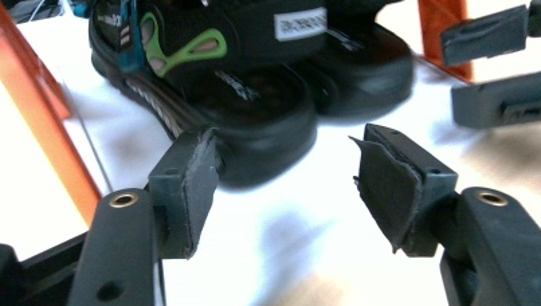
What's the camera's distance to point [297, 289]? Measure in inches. 4.9 inches
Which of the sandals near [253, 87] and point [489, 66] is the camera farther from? point [489, 66]
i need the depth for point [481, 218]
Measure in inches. 2.5 inches
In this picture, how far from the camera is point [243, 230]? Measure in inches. 5.2 inches
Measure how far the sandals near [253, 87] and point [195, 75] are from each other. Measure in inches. 1.1 inches
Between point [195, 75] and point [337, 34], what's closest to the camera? point [195, 75]
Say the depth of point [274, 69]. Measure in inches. 6.2 inches
